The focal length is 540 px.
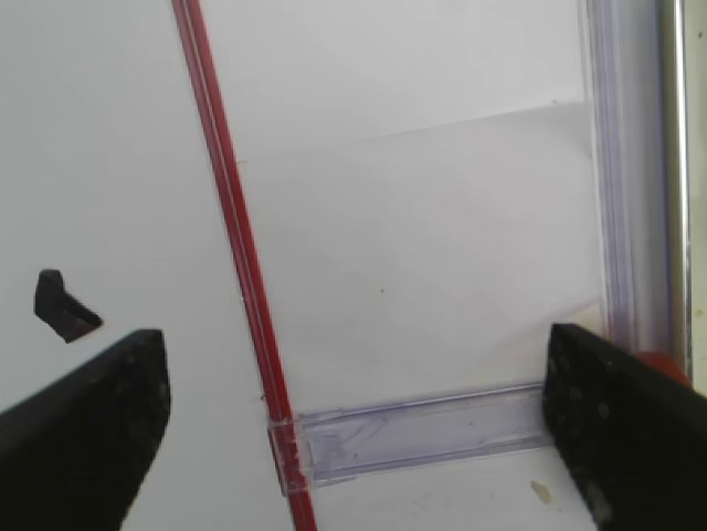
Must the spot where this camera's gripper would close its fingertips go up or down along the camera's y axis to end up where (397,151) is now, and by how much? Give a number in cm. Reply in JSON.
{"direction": "up", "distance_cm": 6.6}

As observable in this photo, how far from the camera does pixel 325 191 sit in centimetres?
23.8

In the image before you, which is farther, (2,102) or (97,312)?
(97,312)

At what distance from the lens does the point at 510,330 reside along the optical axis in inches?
10.03

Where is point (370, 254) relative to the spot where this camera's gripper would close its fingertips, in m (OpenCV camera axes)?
(0.006, -0.021, 0.124)

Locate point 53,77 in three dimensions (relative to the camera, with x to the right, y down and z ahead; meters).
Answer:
(-0.125, -0.067, 0.227)

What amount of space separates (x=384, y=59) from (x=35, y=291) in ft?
0.619

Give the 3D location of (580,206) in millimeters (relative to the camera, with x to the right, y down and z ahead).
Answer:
(99, -15, 239)

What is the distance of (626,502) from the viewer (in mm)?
90

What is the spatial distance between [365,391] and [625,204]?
0.146 meters

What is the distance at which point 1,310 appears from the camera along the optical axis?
9.98 inches

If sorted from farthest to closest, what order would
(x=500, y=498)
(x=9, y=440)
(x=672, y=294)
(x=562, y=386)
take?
1. (x=500, y=498)
2. (x=672, y=294)
3. (x=562, y=386)
4. (x=9, y=440)

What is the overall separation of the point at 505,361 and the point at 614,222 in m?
0.080

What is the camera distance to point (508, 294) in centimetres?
25.0

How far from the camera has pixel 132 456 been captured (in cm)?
10.4

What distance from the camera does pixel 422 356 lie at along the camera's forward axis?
25.8 centimetres

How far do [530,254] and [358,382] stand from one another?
0.101 meters

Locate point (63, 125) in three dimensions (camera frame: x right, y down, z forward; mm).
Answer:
(-124, -49, 232)

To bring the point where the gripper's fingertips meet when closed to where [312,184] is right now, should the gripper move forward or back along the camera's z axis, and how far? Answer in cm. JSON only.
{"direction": "forward", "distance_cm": 11.6}

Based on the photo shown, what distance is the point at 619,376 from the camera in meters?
0.092

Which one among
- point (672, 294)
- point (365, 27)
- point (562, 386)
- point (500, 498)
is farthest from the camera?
point (500, 498)

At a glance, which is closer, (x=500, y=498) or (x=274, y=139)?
(x=274, y=139)

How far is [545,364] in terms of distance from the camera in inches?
10.21

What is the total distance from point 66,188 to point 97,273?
40 mm

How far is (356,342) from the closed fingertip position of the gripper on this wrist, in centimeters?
13.7

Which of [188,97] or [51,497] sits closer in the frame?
[51,497]

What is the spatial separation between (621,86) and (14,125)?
255mm
